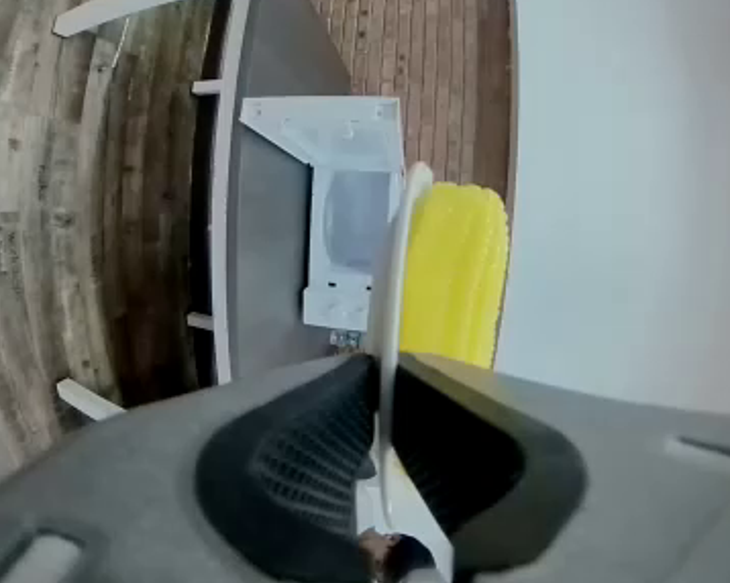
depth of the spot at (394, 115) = 36 cm
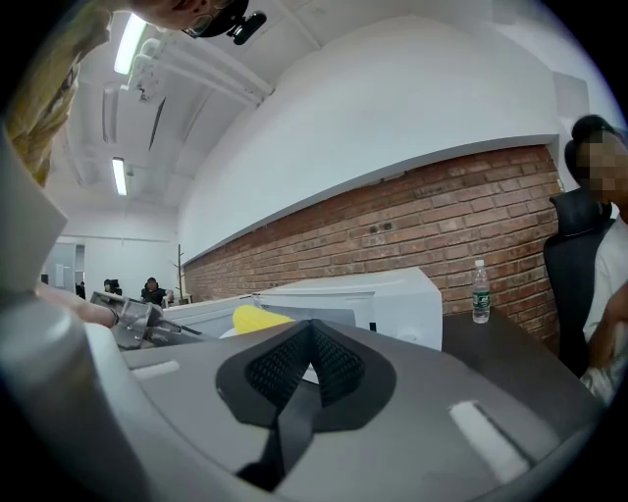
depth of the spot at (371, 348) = 7 cm
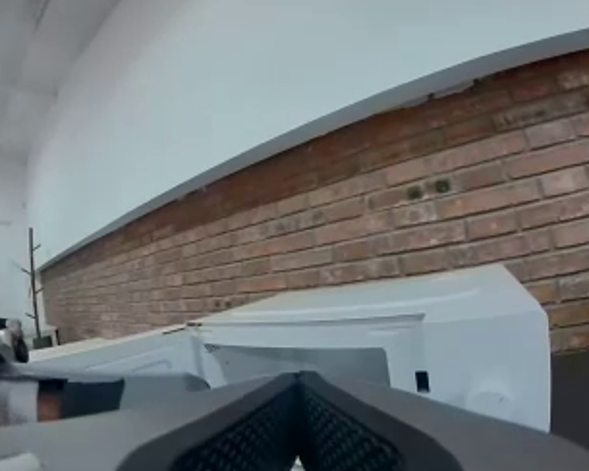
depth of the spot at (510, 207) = 58 cm
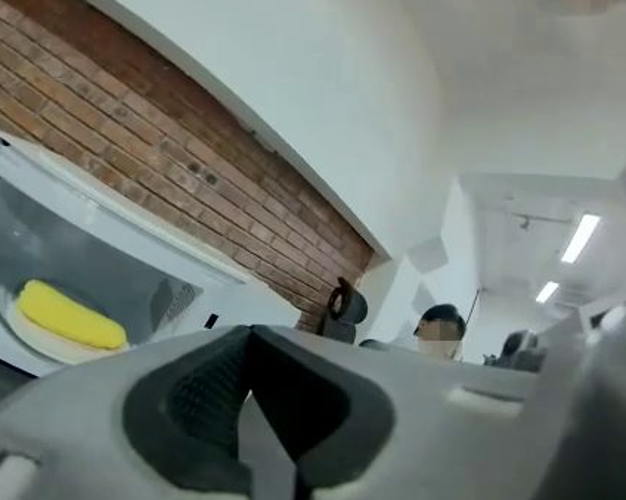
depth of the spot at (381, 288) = 135 cm
